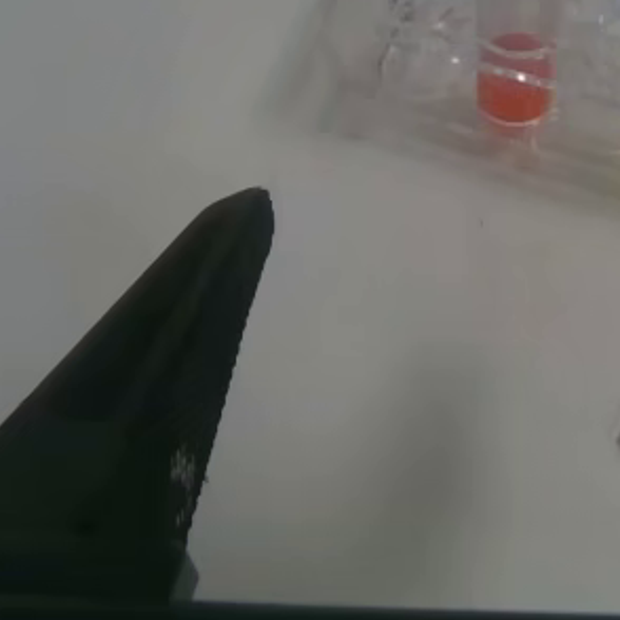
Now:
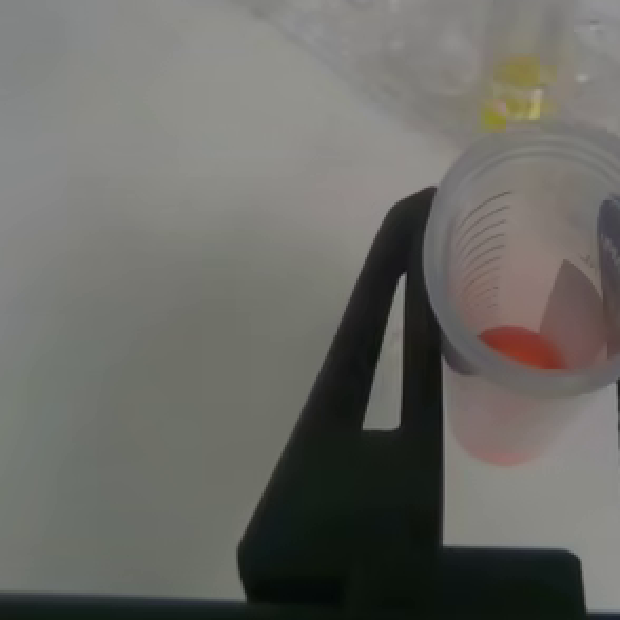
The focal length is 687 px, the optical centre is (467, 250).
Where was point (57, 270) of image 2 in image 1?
[234, 515]
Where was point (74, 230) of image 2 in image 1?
[234, 458]
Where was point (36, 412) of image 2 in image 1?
out of view
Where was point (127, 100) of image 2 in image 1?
hidden
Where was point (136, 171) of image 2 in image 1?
[279, 361]
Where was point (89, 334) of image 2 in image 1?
[307, 580]
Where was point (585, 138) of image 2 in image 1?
moved
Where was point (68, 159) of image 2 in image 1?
hidden
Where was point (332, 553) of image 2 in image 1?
on the gripper
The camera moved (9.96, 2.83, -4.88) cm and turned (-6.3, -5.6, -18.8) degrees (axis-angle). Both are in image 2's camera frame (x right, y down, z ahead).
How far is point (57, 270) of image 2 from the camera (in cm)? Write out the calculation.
Match in image 1: (234, 515)
Lens distortion: small
With the camera's turn undone = (234, 515) rotated by (6.3, 5.6, 18.8) degrees = (255, 354)
Parallax in x = 255 - 57 = 198 px
Pixels from centre = 255 - 467 = -212 px
Depth = (focal length · move right - pixels from centre · move ahead) / parallax = (687 · 9.96 - (-212) · (-4.88)) / 198 = (6842.52 - 1034.56) / 198 = 5807.96 / 198 = 29.3 cm
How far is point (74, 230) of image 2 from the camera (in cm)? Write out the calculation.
Match in image 1: (234, 458)
Lens distortion: small
With the camera's turn undone = (234, 458) rotated by (6.3, 5.6, 18.8) degrees = (270, 304)
Parallax in x = 270 - 74 = 196 px
Pixels from centre = 270 - 467 = -197 px
Depth = (focal length · move right - pixels from centre · move ahead) / parallax = (687 · 9.96 - (-197) · (-4.88)) / 196 = (6842.52 - 961.36) / 196 = 5881.16 / 196 = 30.0 cm
